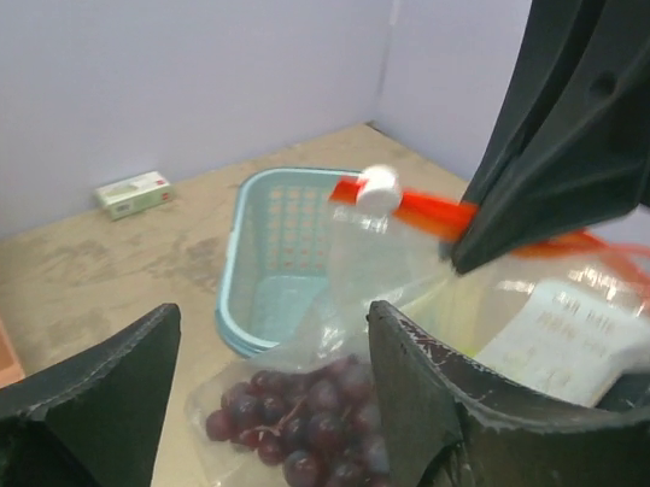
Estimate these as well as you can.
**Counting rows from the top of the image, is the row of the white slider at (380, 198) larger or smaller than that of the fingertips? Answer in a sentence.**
The row number is smaller for the white slider at (380, 198).

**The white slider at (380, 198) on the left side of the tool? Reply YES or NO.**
NO

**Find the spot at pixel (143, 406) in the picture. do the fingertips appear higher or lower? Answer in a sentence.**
The fingertips are higher in the picture.

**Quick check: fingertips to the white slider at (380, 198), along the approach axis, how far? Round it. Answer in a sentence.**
Measured along the approach axis, the fingertips are short of the white slider at (380, 198) by 0.04m.

